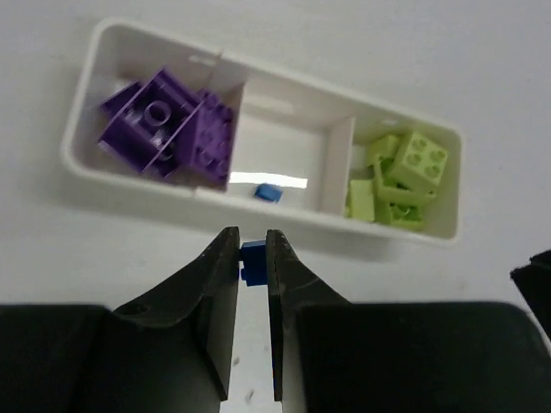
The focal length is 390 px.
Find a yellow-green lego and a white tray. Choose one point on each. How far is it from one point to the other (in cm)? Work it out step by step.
Yellow-green lego: at (418, 165), depth ≈ 28.0 cm
White tray: at (304, 127), depth ≈ 32.0 cm
Difference in the image plane ≈ 8.7 cm
Depth difference = 32.0 − 28.0 = 4.0 cm
Straight-line distance = √(difference in the image plane² + depth difference²) = √(8.7² + 4.0²) = 9.6 cm
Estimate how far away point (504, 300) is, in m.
0.378
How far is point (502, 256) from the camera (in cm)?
38.5
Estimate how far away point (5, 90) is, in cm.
25.6
